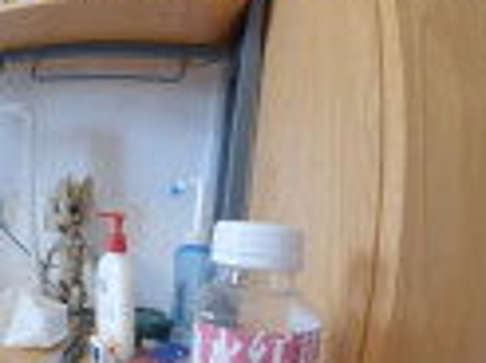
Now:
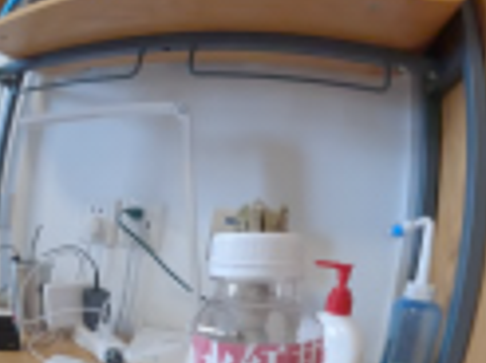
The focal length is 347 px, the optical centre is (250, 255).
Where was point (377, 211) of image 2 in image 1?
[182, 181]
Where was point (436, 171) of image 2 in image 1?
[230, 144]
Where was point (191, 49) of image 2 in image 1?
[35, 60]
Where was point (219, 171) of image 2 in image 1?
[55, 157]
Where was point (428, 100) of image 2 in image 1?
[229, 84]
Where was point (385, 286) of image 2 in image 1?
hidden
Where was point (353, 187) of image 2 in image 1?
[161, 163]
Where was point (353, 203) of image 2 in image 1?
[161, 176]
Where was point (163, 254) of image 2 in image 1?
[13, 229]
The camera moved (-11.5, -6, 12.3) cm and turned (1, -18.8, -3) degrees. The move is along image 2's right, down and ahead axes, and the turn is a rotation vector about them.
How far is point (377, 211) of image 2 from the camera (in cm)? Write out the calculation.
In image 1: (182, 181)
Lens distortion: too large to triangulate
Depth by eye ≈ 53.5 cm
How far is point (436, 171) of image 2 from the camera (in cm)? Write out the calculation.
In image 1: (230, 144)
Lens distortion: too large to triangulate
Depth by eye ≈ 47.0 cm
